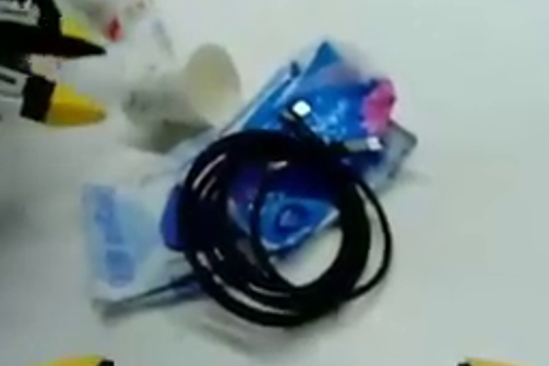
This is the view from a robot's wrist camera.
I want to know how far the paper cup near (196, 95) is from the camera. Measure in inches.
13.5 inches.
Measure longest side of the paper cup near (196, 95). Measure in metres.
0.096 metres.
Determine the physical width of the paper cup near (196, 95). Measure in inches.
2.0 inches.
